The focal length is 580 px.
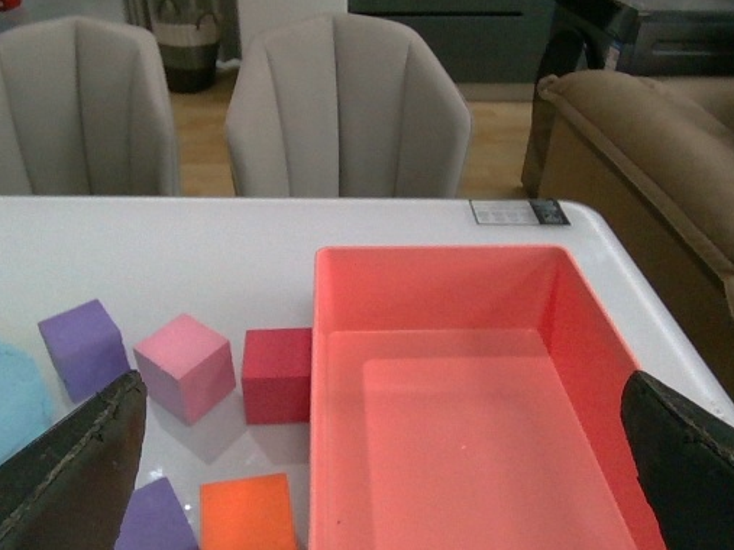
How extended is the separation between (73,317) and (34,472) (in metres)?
0.511

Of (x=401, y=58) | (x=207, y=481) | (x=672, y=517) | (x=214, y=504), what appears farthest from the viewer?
(x=401, y=58)

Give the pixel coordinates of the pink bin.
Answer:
(452, 264)

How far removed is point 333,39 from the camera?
3.601 ft

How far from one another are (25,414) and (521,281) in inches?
18.15

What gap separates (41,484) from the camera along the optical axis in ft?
0.228

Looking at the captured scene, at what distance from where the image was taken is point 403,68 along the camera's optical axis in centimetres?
111.1

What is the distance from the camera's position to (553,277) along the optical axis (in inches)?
23.22

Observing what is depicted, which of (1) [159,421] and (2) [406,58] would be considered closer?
(1) [159,421]

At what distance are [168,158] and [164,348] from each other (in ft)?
2.666

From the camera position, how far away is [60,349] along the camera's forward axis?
1.624 ft

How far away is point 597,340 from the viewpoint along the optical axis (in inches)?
20.14

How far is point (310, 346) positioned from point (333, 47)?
0.773 metres

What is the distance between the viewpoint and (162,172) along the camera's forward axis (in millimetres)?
1213

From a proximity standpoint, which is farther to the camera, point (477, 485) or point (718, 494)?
point (477, 485)

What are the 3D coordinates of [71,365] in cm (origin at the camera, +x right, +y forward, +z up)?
(-26.3, 49.9, -8.1)

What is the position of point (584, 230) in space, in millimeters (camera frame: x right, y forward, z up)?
(306, 830, 63)

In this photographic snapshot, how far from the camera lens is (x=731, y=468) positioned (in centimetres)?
7.8
